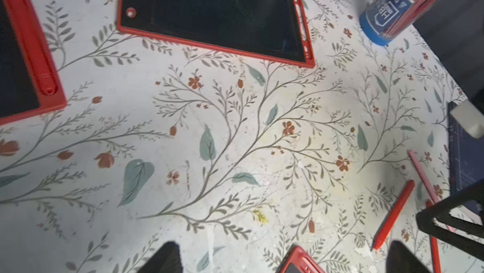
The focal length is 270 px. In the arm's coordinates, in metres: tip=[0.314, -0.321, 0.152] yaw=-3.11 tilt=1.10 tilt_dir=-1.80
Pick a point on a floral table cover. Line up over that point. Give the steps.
Floral table cover: at (240, 157)
Spot straight below the gripper: (196, 269)
Error right in the image ≈ 0.026 m
Error up in the image ≈ 0.084 m
Image right, in the arm's axes = (cos(yaw), sin(yaw)) = (cos(-3.11), sin(-3.11)) = (-1.000, -0.032)
Image up, in the arm's axes = (-sin(yaw), cos(yaw)) = (0.032, -1.000)
Move = error right × image right + error up × image up = 0.026 × (-1.000, -0.032) + 0.084 × (0.032, -1.000) = (-0.023, -0.085) m
Goal = tip + move = (0.314, -0.321) + (-0.023, -0.085) = (0.291, -0.406) m
Length of the move = √((-0.023)² + (-0.085)²) = 0.088 m
Lined up before moving (within 0.02 m)? 0.088 ≥ 0.02, so no
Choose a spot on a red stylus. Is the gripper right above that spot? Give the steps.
Red stylus: at (403, 197)
Spot straight below the gripper: (196, 269)
Error right in the image ≈ 0.235 m
Error up in the image ≈ 0.075 m
Image right, in the arm's axes = (cos(yaw), sin(yaw)) = (cos(-3.11), sin(-3.11)) = (-1.000, -0.032)
Image up, in the arm's axes = (-sin(yaw), cos(yaw)) = (0.032, -1.000)
Move = error right × image right + error up × image up = 0.235 × (-1.000, -0.032) + 0.075 × (0.032, -1.000) = (-0.233, -0.083) m
Goal = tip + move = (0.314, -0.321) + (-0.233, -0.083) = (0.081, -0.404) m
Length of the move = √((-0.233)² + (-0.083)²) = 0.247 m
Lined up (within 0.02 m)? 0.247 ≥ 0.02, so no
